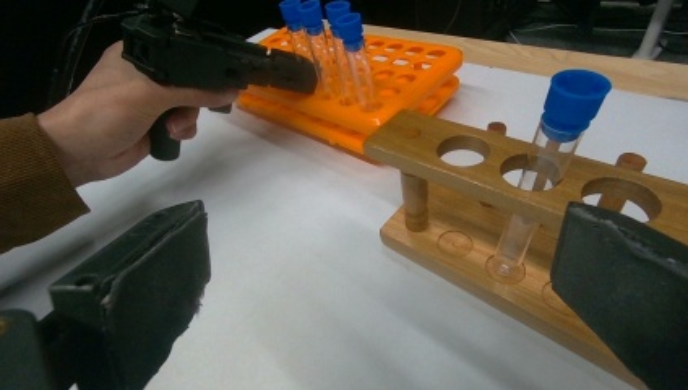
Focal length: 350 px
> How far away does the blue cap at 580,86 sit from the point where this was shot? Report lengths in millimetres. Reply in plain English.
The blue cap at 580,86 sits about 111 mm away.
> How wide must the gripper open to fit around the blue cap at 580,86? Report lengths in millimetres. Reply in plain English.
Something like 15 mm.
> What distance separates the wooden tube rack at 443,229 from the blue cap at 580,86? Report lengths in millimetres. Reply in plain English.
~119 mm
